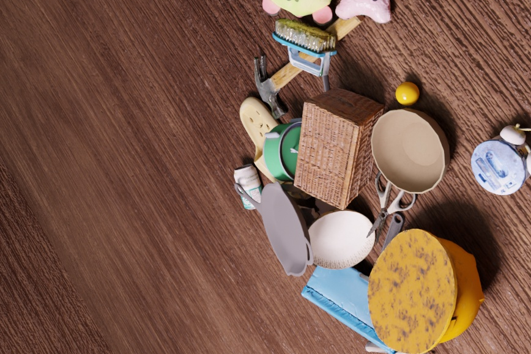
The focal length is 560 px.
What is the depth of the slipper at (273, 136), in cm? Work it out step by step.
Edges: (247, 98), (308, 198)
Physical size parallel to the image plane ~ 25.9 cm
Size in pixels = sqrt((308 - 247)**2 + (198 - 98)**2) = 117 px
Depth = focal length * physical size / size in pixels = 560 * 25.9 / 117 = 124.0 cm
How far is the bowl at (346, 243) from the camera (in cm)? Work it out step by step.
Edges: (309, 239), (375, 239)
Physical size parallel to the image plane ~ 13.5 cm
Size in pixels = 375 - 309 = 66 px
Depth = focal length * physical size / size in pixels = 560 * 13.5 / 66 = 114.5 cm
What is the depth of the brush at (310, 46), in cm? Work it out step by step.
Edges: (274, 27), (336, 52)
Physical size parallel to the image plane ~ 12.3 cm
Size in pixels = sqrt((336 - 274)**2 + (52 - 27)**2) = 67 px
Depth = focal length * physical size / size in pixels = 560 * 12.3 / 67 = 102.8 cm
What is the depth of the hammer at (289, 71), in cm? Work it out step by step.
Edges: (357, 16), (273, 117)
Physical size parallel to the image plane ~ 25.6 cm
Size in pixels = sqrt((357 - 273)**2 + (117 - 16)**2) = 131 px
Depth = focal length * physical size / size in pixels = 560 * 25.6 / 131 = 109.4 cm
